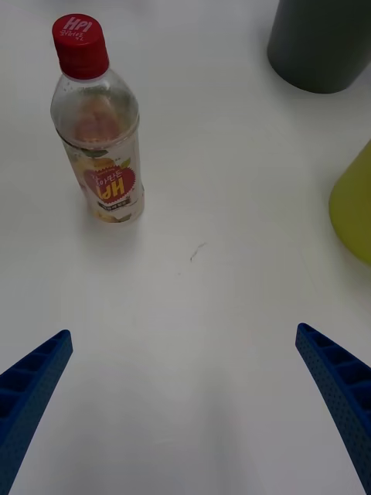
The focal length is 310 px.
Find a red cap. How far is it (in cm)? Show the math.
Position in the image: (80, 45)
Opposite edges: (57, 52), (104, 40)
Size in pixels = √((104 - 57)² + (52 - 40)²) = 49 px
Actual size ≈ 2.9 cm
Depth = focal length × actual size / size in pixels = 310 × 2.9 / 49 = 18.3 cm
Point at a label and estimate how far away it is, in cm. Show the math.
Position in the image: (114, 182)
Opposite edges: (79, 183), (140, 175)
Size in pixels = √((140 - 79)² + (183 - 175)²) = 62 px
Actual size ≈ 5.9 cm
Depth = focal length × actual size / size in pixels = 310 × 5.9 / 62 = 29.5 cm
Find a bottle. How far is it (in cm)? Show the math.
Position in the image: (97, 121)
Opposite edges: (59, 135), (136, 102)
Size in pixels = √((136 - 59)² + (135 - 102)²) = 84 px
Actual size ≈ 6.4 cm
Depth = focal length × actual size / size in pixels = 310 × 6.4 / 84 = 23.6 cm
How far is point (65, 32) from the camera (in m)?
0.175
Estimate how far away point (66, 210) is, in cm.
35.5
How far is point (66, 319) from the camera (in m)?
0.310
